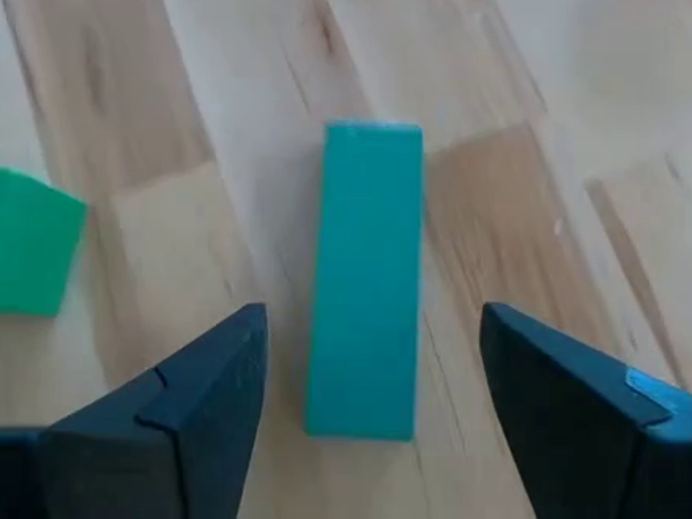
Operator: You're looking through the wrist camera. How would you move to aim straight at the green block @ 361,379? Tell me briefly.
Robot: It needs 0.1 inches to the left and 0.6 inches down.
